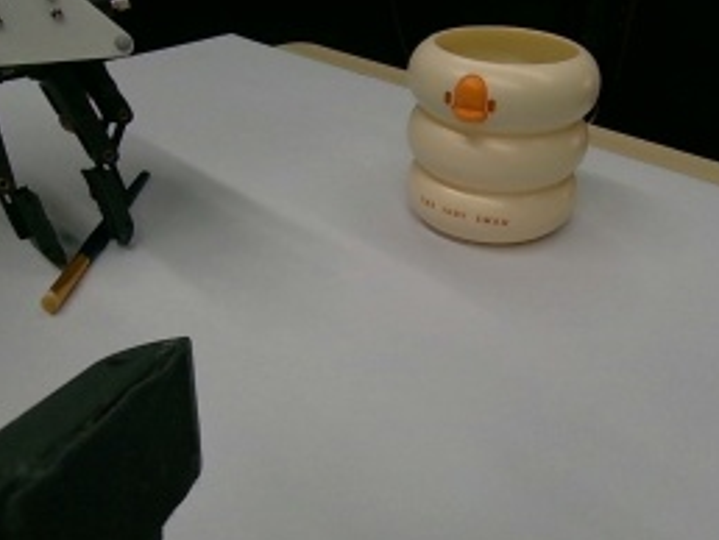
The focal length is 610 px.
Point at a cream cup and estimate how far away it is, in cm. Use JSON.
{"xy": [503, 79], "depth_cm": 28.8}
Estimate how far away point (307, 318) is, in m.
0.290
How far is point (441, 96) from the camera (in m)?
0.302
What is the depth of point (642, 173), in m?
0.430
